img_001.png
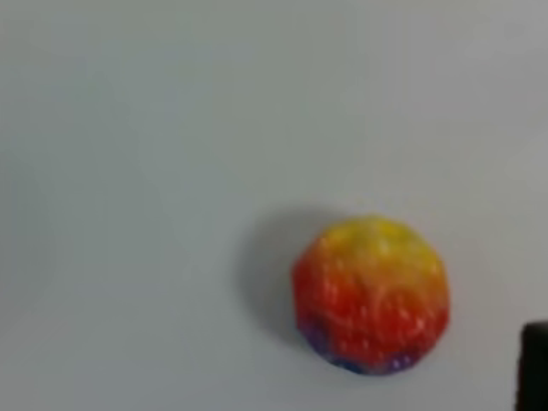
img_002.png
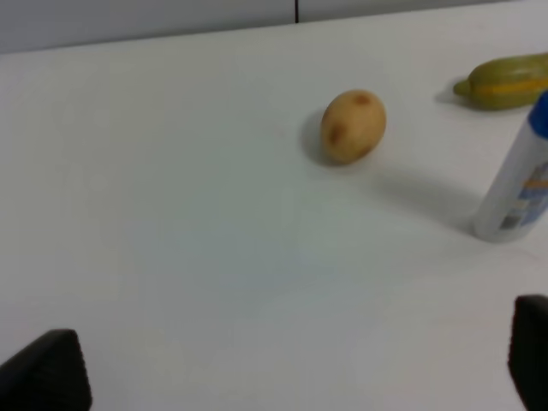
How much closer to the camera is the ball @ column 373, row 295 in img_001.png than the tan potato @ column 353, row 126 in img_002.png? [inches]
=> 3.7 inches
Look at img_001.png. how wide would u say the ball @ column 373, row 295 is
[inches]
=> 2.6 inches
